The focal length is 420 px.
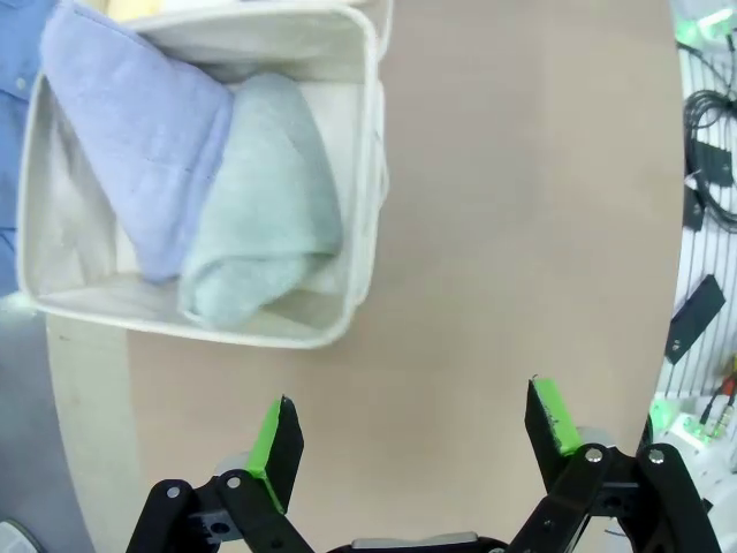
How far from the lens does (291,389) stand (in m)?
0.40

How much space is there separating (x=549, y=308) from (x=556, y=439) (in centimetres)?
31.3

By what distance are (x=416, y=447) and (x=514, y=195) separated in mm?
269

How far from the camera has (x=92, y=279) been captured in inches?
13.36

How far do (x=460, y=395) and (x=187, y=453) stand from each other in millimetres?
310

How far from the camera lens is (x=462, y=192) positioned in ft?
1.22

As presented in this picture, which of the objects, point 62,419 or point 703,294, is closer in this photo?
point 703,294

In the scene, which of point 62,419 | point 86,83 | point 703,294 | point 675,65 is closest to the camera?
point 86,83

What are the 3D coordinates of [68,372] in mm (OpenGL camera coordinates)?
(-1203, -365, -1349)

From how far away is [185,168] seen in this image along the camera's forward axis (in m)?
0.30

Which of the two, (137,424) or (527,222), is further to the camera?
(137,424)

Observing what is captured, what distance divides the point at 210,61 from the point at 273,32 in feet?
0.27

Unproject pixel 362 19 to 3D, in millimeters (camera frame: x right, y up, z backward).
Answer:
(-3, 164, -225)

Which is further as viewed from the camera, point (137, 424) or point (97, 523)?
point (97, 523)

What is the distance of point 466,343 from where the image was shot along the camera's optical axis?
390 millimetres

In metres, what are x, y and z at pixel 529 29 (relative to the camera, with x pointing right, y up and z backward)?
(0.164, 0.256, -0.347)

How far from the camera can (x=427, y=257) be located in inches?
15.00

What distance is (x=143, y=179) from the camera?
0.940 feet

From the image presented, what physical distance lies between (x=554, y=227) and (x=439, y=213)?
11.4 cm

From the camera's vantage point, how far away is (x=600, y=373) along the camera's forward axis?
38.9cm

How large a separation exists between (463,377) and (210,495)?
333 mm

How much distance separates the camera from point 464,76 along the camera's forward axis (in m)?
0.36

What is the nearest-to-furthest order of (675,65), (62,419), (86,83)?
1. (86,83)
2. (675,65)
3. (62,419)
